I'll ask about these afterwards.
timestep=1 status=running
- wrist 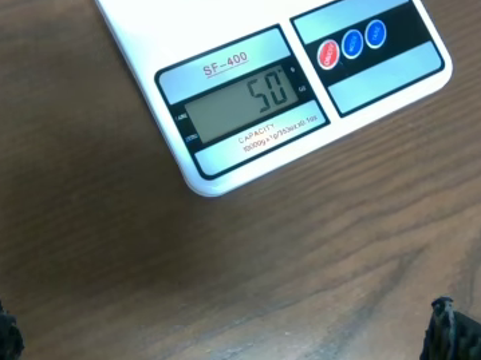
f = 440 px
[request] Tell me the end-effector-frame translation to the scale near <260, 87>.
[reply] right: 1.7 cm / up: 2.2 cm / forward: 13.2 cm
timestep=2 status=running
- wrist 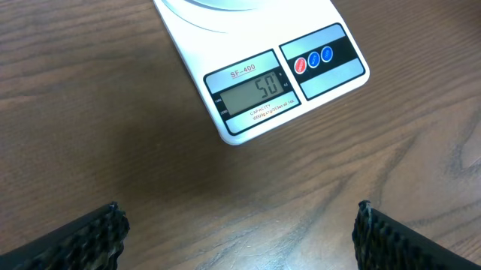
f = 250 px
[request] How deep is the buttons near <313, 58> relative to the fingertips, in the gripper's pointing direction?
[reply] about 15.4 cm
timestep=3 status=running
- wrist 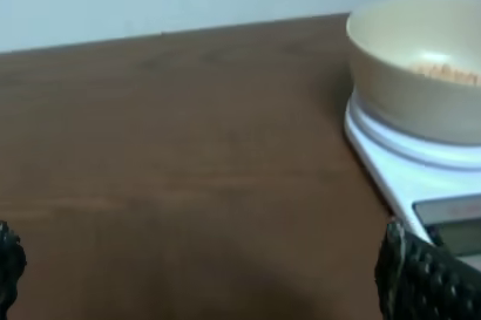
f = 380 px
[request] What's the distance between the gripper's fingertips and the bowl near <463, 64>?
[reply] about 36.2 cm
